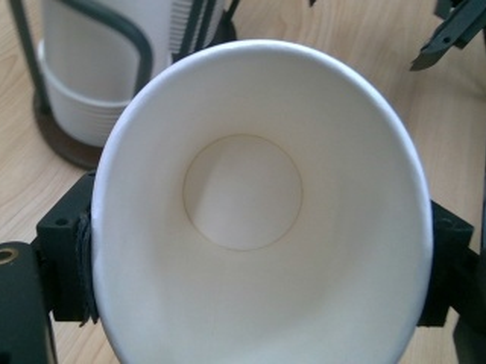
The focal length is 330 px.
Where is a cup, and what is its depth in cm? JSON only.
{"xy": [258, 213], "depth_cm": 13.6}
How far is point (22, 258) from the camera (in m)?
0.065
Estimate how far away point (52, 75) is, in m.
0.178
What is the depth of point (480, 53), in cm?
40.7
